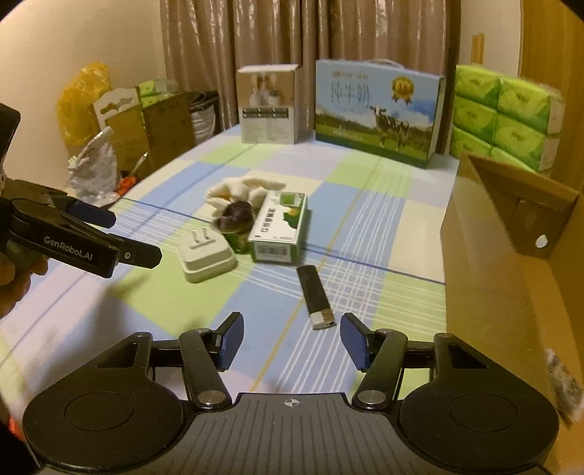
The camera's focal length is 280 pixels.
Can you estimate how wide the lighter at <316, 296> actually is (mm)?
I'd put it at 22 mm.

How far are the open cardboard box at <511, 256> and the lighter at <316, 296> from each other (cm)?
About 18.4 cm, straight-line.

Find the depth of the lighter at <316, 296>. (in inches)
That's 10.6 in.

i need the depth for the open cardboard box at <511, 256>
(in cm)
About 12.8 cm from the camera.

